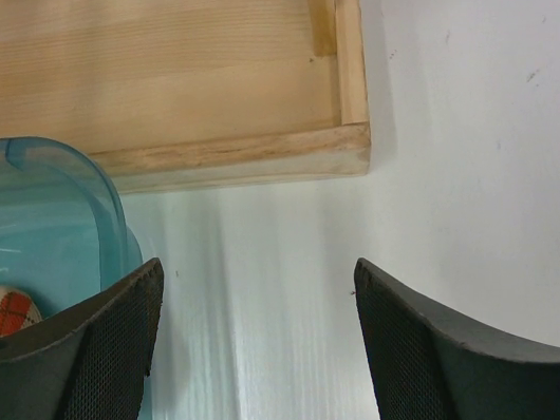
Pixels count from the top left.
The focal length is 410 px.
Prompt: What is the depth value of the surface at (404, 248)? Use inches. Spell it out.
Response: eleven inches

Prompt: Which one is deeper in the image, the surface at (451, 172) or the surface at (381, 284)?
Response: the surface at (451, 172)

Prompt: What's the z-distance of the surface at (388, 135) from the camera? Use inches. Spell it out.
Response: twelve inches

